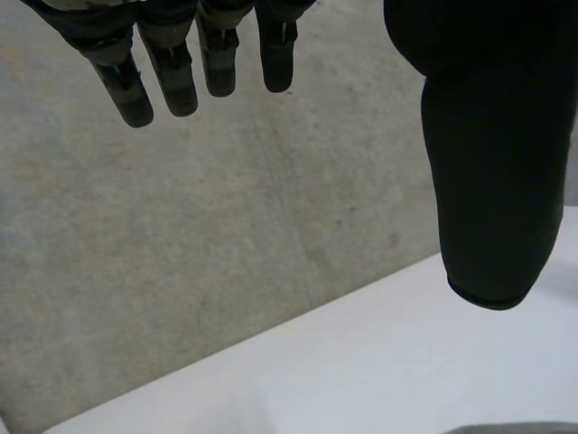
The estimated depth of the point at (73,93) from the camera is 0.573 meters.
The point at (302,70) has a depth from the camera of 0.684 meters.
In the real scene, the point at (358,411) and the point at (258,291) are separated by 0.309 meters, point to point.
